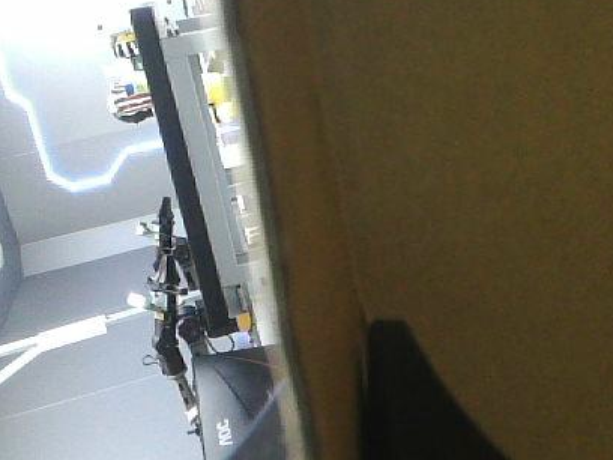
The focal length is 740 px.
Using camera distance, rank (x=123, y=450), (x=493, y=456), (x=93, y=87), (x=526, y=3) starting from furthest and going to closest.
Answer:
(x=93, y=87), (x=123, y=450), (x=526, y=3), (x=493, y=456)

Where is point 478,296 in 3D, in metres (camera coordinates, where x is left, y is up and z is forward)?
(-0.037, -0.014, 0.157)

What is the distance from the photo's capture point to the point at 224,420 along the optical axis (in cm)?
146.4

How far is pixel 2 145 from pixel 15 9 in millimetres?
726

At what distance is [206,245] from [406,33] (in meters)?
1.430

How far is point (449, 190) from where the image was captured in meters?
0.149

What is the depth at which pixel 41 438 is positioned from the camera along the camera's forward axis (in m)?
3.139

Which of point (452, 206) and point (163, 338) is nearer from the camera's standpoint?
point (452, 206)

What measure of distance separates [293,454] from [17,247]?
4494mm

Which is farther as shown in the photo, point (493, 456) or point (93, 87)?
point (93, 87)

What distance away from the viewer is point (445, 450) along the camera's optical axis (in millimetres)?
81

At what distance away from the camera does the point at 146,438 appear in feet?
9.964

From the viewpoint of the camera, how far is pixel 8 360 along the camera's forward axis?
202.0 centimetres

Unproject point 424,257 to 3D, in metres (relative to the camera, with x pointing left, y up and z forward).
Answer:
(-0.024, -0.006, 0.152)

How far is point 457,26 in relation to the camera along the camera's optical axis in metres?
0.141

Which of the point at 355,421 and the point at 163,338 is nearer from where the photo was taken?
the point at 355,421

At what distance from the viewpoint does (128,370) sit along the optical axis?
11.126 ft

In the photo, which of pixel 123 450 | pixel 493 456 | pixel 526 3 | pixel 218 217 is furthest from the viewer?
pixel 123 450

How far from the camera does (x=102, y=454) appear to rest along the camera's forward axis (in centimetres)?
300.6

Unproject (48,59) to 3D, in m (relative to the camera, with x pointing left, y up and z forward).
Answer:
(1.308, 0.874, 3.852)

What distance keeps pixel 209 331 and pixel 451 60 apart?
150.7 cm

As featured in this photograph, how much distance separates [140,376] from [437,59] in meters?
3.359
